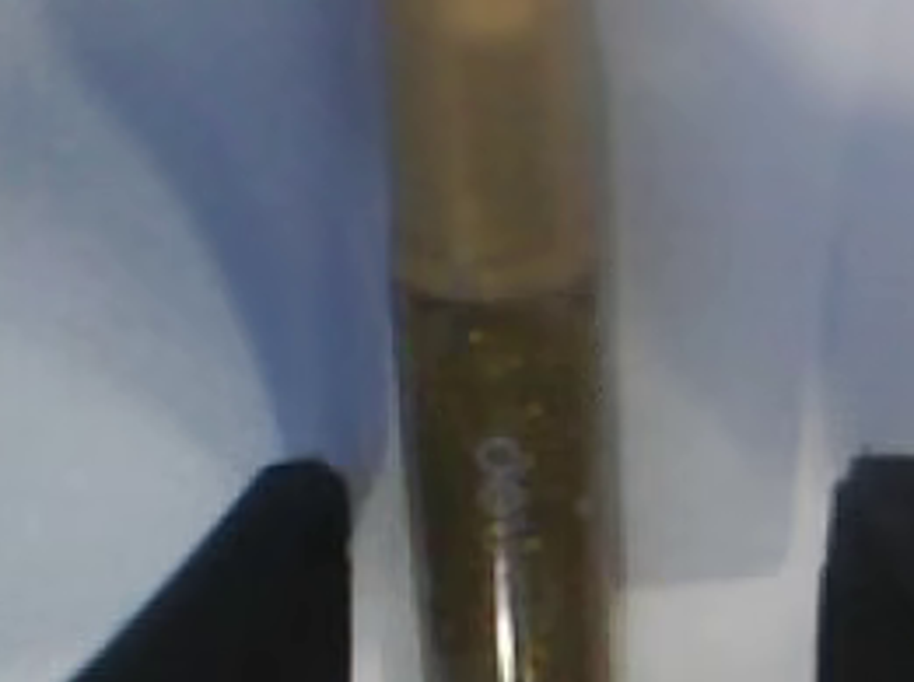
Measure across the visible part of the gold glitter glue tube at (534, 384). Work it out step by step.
Actual size ~ 1.4 cm
Endpoints: (396, 392), (610, 381)
Size in pixels = sqrt((610 - 396)**2 + (392 - 381)**2) = 214 px
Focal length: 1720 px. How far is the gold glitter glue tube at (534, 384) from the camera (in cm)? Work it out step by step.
Depth = focal length * actual size / size in pixels = 1720 * 1.4 / 214 = 11.3 cm
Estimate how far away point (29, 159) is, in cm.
11.4
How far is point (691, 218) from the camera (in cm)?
12.1
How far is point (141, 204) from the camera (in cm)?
11.6
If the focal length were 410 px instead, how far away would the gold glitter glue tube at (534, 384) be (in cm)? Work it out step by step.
Depth = focal length * actual size / size in pixels = 410 * 1.4 / 214 = 2.7 cm
